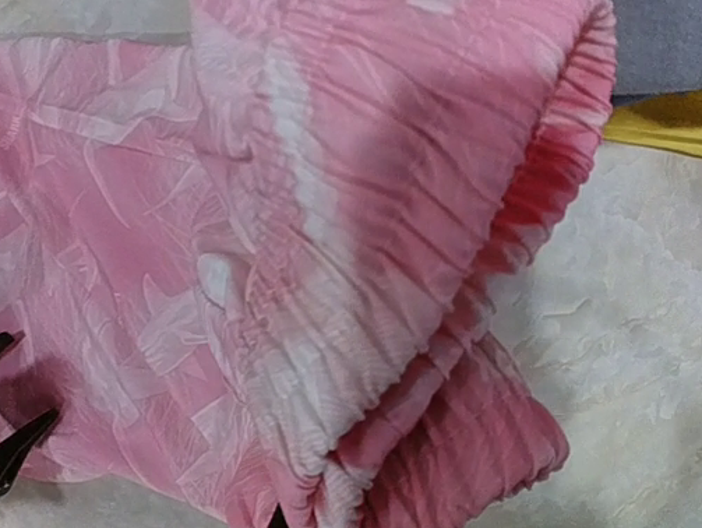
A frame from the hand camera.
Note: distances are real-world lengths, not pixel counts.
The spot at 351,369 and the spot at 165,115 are 19.9 cm apart.
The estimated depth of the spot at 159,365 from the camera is 24.9 cm.
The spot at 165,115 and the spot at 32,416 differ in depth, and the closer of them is the spot at 165,115.
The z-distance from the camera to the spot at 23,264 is 25.0 cm.
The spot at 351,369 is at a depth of 7.6 cm.
